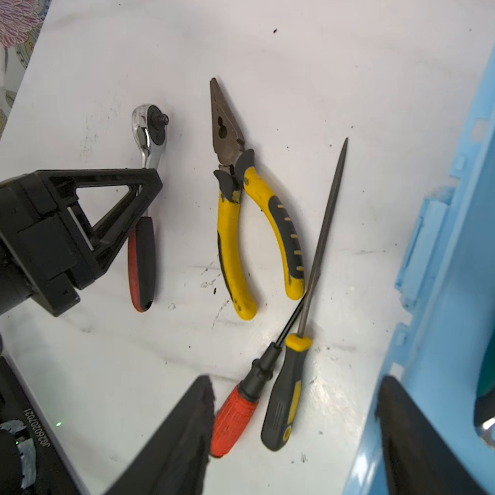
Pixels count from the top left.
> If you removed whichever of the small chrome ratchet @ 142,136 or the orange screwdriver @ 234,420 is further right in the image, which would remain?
the small chrome ratchet
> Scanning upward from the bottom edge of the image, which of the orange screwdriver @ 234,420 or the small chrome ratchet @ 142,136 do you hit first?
the orange screwdriver
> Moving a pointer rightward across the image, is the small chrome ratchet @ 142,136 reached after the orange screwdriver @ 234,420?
no
